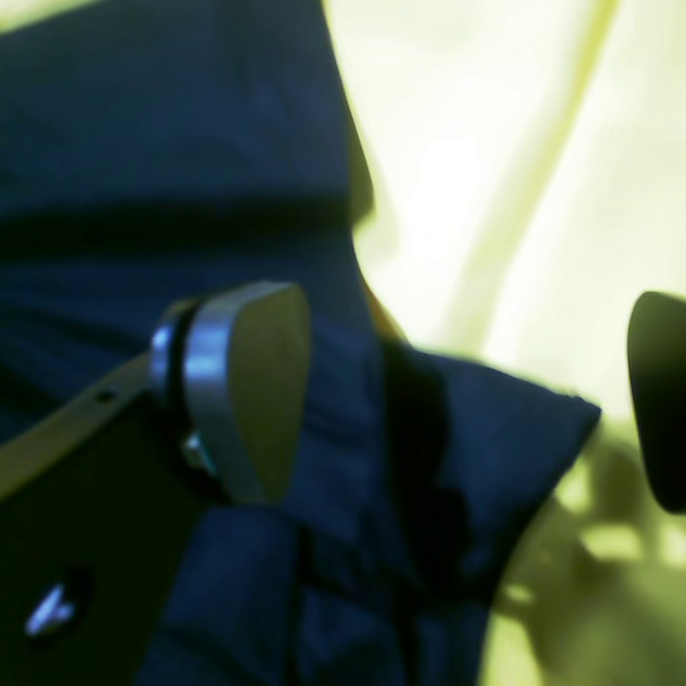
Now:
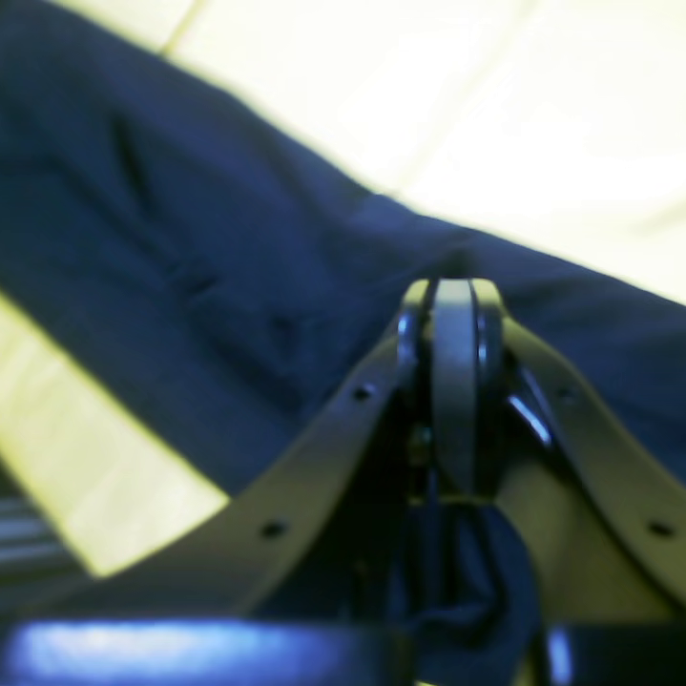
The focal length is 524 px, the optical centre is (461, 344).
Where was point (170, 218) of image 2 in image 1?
out of view
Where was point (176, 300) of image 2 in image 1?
out of view
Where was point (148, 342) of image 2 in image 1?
out of view
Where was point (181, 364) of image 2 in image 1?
out of view
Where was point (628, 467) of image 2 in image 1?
on the gripper
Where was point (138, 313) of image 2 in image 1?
out of view
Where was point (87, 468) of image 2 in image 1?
out of view
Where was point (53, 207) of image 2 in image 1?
out of view
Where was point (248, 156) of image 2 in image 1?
out of view
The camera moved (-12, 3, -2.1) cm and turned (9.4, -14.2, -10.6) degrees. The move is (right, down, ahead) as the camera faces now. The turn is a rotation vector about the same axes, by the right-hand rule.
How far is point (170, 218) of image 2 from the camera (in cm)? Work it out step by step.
Match in image 1: out of view, so can't triangulate
Depth by eye ≈ 33.2 cm
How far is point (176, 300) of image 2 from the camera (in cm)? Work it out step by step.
Match in image 1: out of view, so can't triangulate
Depth by eye ≈ 31.9 cm
